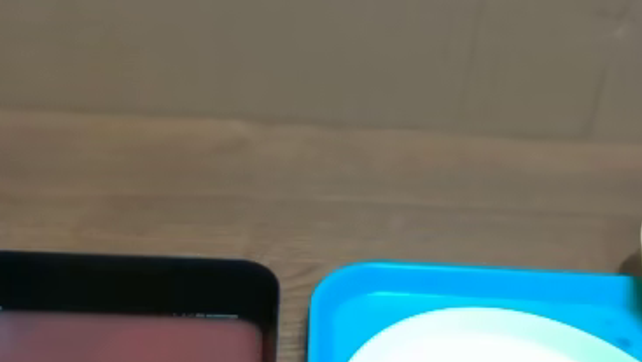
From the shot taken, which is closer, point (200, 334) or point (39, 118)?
point (200, 334)

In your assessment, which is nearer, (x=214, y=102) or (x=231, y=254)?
(x=231, y=254)

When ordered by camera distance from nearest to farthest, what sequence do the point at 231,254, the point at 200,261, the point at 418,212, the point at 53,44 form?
the point at 200,261
the point at 231,254
the point at 418,212
the point at 53,44

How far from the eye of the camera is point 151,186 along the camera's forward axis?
0.48 meters

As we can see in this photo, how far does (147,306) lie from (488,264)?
0.24 metres

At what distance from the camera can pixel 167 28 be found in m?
0.58

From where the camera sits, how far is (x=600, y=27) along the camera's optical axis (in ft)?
1.92

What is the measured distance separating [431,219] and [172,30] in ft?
1.08

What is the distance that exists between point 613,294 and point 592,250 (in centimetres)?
6.2

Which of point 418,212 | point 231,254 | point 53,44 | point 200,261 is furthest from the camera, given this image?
point 53,44

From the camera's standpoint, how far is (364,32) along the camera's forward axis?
58.6 centimetres

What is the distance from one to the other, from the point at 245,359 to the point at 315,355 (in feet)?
0.13

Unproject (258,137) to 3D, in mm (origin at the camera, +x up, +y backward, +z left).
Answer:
(45, -586, 65)

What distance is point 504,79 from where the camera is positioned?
0.61m

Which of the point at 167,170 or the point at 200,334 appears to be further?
the point at 167,170

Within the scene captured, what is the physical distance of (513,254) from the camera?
0.42 m

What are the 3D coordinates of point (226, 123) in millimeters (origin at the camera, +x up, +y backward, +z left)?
(62, -613, 102)

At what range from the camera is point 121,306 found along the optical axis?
13.20 inches

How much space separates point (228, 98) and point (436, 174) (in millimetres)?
239

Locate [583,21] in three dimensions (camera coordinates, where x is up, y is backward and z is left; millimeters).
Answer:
(161, -583, -266)

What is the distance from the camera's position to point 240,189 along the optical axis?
488mm

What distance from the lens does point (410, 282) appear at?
1.231 feet

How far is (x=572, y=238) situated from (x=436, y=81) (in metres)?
0.23
